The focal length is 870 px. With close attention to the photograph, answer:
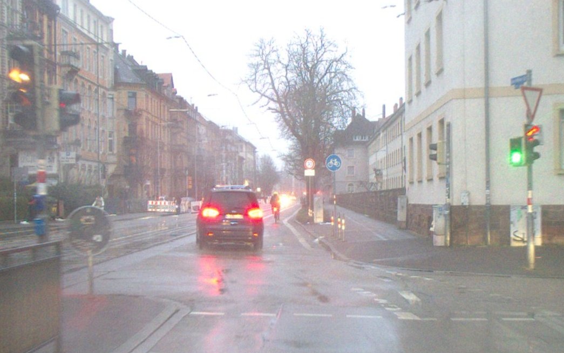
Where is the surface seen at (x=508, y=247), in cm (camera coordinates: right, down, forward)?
(591, 177, 2245)

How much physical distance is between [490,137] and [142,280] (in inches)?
448

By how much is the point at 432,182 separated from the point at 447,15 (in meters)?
5.81

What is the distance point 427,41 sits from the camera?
1144 inches

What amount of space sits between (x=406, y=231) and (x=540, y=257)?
12883 mm

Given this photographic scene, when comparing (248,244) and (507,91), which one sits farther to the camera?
(248,244)

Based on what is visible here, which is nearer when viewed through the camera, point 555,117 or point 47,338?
point 47,338

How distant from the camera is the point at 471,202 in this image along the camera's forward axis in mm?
23479

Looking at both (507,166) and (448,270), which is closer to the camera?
(448,270)

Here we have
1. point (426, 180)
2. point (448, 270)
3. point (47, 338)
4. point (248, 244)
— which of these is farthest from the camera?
point (426, 180)

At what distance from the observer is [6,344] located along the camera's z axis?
21.8 feet

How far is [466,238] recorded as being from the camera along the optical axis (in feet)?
77.2

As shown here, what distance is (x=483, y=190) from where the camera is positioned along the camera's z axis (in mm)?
23382

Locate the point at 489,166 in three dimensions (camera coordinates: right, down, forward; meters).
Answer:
(5.60, -0.25, 23.20)

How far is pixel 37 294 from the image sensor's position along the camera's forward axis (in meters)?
7.45

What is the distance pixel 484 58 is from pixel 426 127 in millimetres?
6661

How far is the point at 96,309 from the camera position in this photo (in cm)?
1157

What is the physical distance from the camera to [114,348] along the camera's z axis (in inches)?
349

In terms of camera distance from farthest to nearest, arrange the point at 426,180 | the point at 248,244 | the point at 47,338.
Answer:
the point at 426,180 → the point at 248,244 → the point at 47,338

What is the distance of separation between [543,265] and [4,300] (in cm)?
1477

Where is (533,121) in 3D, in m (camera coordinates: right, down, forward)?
(5.41, -1.13, 18.48)

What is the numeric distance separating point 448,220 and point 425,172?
21.1ft

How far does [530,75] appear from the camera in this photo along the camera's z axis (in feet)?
75.5
